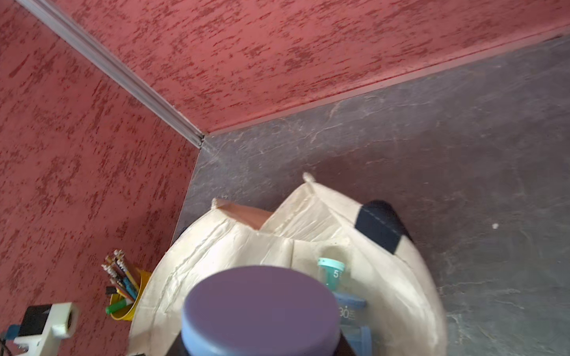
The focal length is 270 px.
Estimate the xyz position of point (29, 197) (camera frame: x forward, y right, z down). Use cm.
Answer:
(47.0, -50.7, 3.5)

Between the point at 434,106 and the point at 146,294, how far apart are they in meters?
0.540

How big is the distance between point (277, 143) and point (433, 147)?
1.055ft

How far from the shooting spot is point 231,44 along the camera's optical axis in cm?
55.6

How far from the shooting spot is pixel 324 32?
515mm

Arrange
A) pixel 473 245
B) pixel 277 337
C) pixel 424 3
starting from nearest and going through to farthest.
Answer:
pixel 277 337 → pixel 473 245 → pixel 424 3

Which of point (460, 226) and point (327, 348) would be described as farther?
point (460, 226)

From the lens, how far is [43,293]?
0.475m

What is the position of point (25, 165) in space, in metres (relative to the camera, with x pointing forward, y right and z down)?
(0.468, -0.516, -0.022)

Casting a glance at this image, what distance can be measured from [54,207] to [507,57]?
0.882 m

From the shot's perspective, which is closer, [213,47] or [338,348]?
[338,348]

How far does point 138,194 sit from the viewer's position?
671 mm

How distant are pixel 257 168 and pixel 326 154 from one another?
17.7cm

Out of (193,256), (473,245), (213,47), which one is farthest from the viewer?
(213,47)

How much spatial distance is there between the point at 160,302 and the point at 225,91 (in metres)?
0.504

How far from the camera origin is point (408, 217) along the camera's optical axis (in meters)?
0.440

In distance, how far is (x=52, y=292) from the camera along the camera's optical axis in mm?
487

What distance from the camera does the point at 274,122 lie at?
2.278 feet

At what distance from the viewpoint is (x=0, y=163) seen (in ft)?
1.438

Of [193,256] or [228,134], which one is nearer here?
[193,256]

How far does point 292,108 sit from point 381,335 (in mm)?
493

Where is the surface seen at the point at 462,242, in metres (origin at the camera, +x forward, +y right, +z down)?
(0.394, 0.239, 0.082)

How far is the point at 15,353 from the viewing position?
27.8 centimetres
